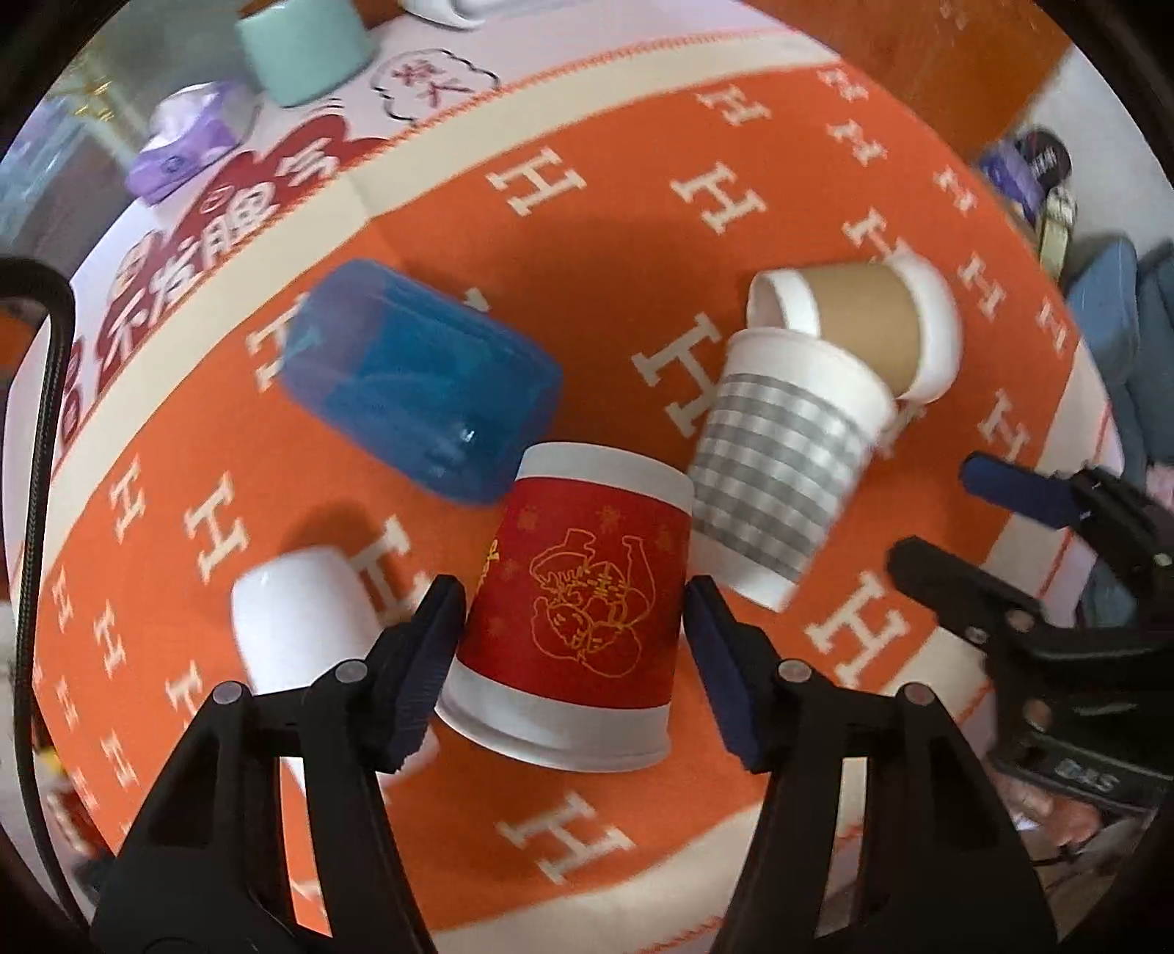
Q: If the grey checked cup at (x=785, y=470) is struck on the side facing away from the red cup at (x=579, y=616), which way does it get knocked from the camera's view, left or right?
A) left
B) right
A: A
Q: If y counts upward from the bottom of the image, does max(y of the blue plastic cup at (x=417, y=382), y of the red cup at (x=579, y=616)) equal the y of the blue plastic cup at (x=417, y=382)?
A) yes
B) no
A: A
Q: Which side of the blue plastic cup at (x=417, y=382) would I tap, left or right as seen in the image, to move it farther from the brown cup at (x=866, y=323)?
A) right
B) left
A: A
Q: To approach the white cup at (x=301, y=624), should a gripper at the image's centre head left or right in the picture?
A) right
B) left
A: B
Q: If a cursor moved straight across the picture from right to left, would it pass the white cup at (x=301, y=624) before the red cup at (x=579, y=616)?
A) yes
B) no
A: B
